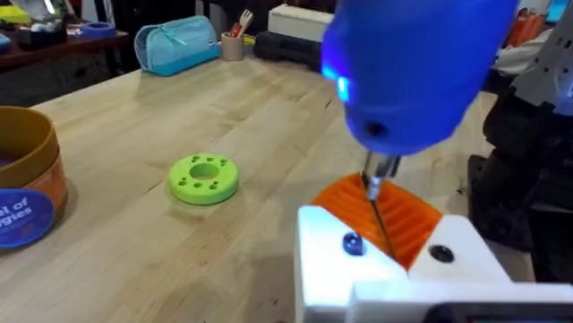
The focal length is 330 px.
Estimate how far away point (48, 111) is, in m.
0.548
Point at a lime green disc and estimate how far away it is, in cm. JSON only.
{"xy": [203, 174], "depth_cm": 44.1}
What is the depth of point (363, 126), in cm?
9.6
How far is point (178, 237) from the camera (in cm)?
35.9
